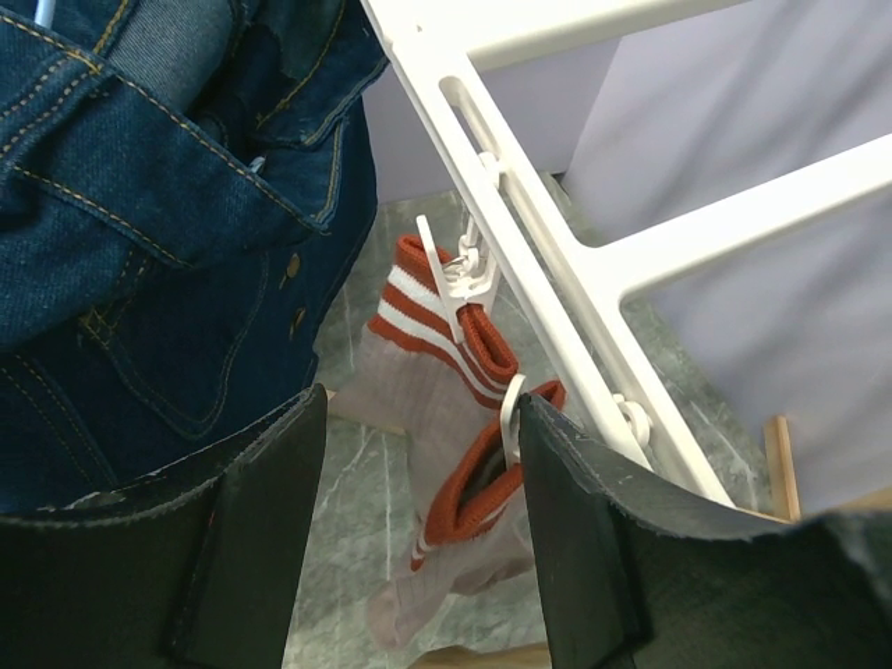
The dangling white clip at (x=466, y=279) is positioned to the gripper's right.
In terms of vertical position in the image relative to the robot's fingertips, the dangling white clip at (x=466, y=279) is further up.
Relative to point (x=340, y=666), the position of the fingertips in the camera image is higher.
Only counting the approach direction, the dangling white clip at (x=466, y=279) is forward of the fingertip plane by 40 mm.
